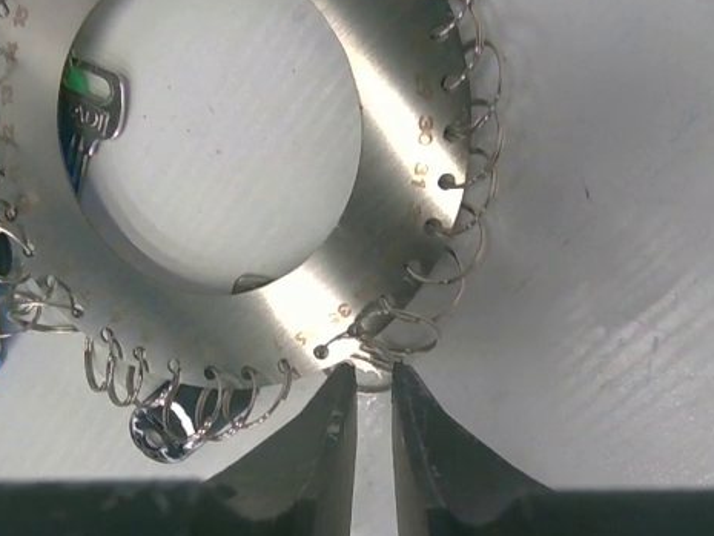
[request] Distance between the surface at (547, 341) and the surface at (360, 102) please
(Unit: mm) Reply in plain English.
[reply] Close to 78 millimeters.
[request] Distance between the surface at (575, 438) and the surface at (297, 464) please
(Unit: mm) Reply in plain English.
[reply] Close to 96 millimeters.
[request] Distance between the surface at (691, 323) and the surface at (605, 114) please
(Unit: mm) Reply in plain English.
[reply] Close to 54 millimeters.
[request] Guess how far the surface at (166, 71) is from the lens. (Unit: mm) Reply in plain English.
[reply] 169 millimeters from the camera.
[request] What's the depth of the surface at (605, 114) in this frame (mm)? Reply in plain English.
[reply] The camera is 140 millimeters from the surface at (605, 114).
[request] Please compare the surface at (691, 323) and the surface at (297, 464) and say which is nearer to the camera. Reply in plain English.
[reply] The surface at (297, 464), by the look of it.
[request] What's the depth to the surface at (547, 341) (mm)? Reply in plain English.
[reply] That's 151 millimeters.
